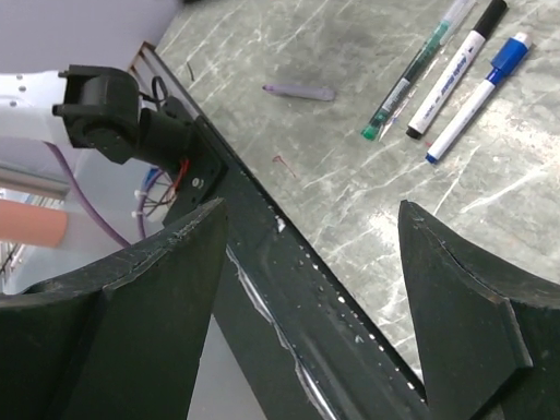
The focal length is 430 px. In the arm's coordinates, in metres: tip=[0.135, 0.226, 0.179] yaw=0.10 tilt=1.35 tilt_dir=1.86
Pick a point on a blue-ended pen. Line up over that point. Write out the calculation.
Blue-ended pen: pixel (517, 46)
Where the gripper would land: (494, 270)
Offset right in the picture ≈ 0.043 m
Offset up in the picture ≈ 0.145 m
Picture right, in the arm's axes = (cos(yaw), sin(yaw)) = (cos(0.10), sin(0.10)) = (0.995, 0.100)
Picture up, in the arm's axes = (-sin(yaw), cos(yaw)) = (-0.100, 0.995)
Move = offset right × picture right + offset up × picture up = 0.043 × (0.995, 0.100) + 0.145 × (-0.100, 0.995) = (0.028, 0.149) m
Target = tip + move = (0.135, 0.226) + (0.028, 0.149) = (0.163, 0.375) m
Distance to move = √(0.028² + 0.149²) = 0.152 m
Lined up to begin with (within 0.02 m)? 0.152 ≥ 0.02, so no
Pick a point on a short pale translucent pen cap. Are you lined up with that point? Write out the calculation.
Short pale translucent pen cap: pixel (462, 7)
Where the gripper would land: (494, 270)
Offset right in the picture ≈ 0.007 m (measured parallel to the ground, though from here the point appears left of the landing spot)
Offset up in the picture ≈ 0.204 m
Picture right, in the arm's axes = (cos(yaw), sin(yaw)) = (cos(0.10), sin(0.10)) = (0.995, 0.100)
Picture up, in the arm's axes = (-sin(yaw), cos(yaw)) = (-0.100, 0.995)
Move = offset right × picture right + offset up × picture up = 0.007 × (0.995, 0.100) + 0.204 × (-0.100, 0.995) = (-0.013, 0.204) m
Target = tip + move = (0.135, 0.226) + (-0.013, 0.204) = (0.122, 0.430) m
Distance to move = √((-0.013)² + 0.204²) = 0.204 m
Lined up (within 0.02 m)? 0.204 ≥ 0.02, so no
